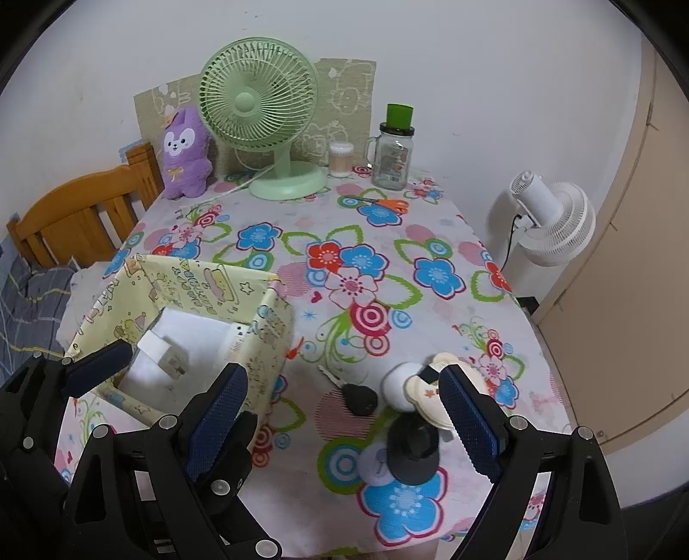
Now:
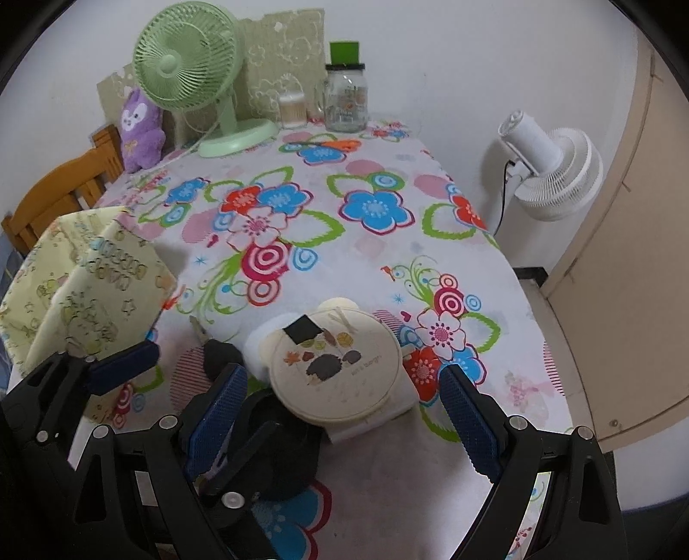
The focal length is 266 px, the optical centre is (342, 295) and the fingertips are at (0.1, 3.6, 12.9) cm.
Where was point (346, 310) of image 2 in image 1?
[451, 361]
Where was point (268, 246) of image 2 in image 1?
[369, 306]
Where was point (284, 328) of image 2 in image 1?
[418, 375]
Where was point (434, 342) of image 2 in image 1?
[490, 375]
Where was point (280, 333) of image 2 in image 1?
[415, 378]
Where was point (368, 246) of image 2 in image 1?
[442, 309]
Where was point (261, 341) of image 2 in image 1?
[402, 384]
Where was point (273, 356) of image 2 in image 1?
[417, 394]
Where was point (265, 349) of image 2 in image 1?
[409, 389]
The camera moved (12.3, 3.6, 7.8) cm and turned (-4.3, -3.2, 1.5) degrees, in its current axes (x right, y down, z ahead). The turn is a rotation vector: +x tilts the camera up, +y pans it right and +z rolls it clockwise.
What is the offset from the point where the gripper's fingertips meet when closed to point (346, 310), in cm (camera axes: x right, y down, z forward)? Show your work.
Match in image 1: (451, 361)
Lens distortion: too large to triangulate
Depth by eye ≈ 16.5 cm
Right of the camera = (x - centre x) * depth / focal length = (346 - 342) * 16.5 / 266 = 0.2 cm
Down from the camera = (y - centre y) * depth / focal length = (310 - 295) * 16.5 / 266 = 0.9 cm
Offset = (right, down, depth) - fingertips = (0.2, 0.9, 16.5) - (0.1, 3.6, 12.9) = (0.1, -2.7, 3.6) cm
Between the fingers? no
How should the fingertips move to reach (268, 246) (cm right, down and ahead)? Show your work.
Match in image 1: (369, 306)
Lens distortion: small
Without the rotation = (369, 306) rotated by (4.3, 3.2, -1.5) degrees = (384, 285)
Parallax in x = 384 - 268 = 116 px
Pixels from centre = 384 - 342 = 42 px
Depth = (focal length * move right - pixels from centre * move ahead) / parallax = (266 * 12.3 - 42 * 7.8) / 116 = (3271.8 - 327.6) / 116 = 2944.2 / 116 = 25.4 cm
Right of the camera ≈ -7.3 cm
Down from the camera ≈ -4.8 cm
Offset = (right, down, depth) - fingertips = (-7.3, -4.8, 25.4) - (0.1, 3.6, 12.9) = (-7.4, -8.4, 12.5) cm
Between the fingers? no
